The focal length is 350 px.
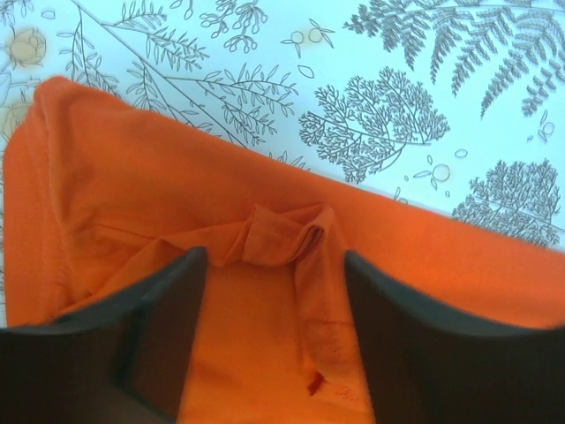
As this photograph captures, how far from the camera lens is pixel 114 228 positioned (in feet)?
0.566

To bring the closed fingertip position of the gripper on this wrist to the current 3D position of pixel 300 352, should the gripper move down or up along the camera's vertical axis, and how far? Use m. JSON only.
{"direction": "down", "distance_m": 0.054}

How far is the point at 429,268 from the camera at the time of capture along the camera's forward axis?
0.185 m

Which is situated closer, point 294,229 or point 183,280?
point 183,280

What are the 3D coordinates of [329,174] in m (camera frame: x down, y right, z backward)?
(-0.021, 0.028, -0.181)

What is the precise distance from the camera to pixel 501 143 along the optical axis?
0.176 metres

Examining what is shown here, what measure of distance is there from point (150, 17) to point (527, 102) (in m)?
0.193

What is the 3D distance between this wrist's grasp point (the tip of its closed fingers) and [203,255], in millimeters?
30

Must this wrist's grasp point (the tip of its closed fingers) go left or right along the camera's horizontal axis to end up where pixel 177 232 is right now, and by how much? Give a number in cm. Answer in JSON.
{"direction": "left", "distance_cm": 4.7}

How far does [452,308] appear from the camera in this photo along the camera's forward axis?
0.084 metres

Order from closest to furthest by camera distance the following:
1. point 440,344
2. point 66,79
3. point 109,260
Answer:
1. point 440,344
2. point 66,79
3. point 109,260

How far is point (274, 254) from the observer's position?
0.165m

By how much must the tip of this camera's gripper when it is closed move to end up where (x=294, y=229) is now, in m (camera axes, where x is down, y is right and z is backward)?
(-0.011, 0.010, -0.012)

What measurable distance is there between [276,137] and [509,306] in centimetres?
15.7

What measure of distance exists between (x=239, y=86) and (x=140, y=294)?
121 mm

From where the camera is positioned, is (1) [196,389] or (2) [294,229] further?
(1) [196,389]

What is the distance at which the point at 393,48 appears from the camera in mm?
170

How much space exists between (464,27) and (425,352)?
0.167m

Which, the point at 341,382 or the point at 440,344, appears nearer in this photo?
the point at 440,344

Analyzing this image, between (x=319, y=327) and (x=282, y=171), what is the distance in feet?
0.259

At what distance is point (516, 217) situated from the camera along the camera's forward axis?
18.3 centimetres

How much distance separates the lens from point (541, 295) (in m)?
0.186

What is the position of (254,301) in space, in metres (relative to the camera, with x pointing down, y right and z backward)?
(0.045, -0.011, -0.179)

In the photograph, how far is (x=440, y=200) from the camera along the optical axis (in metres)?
0.182

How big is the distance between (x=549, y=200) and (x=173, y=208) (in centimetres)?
19.5

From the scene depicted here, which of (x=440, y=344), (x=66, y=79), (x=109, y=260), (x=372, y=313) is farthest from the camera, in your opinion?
(x=109, y=260)

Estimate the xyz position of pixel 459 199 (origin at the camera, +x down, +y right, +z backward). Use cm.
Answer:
(-0.8, 9.7, -18.2)
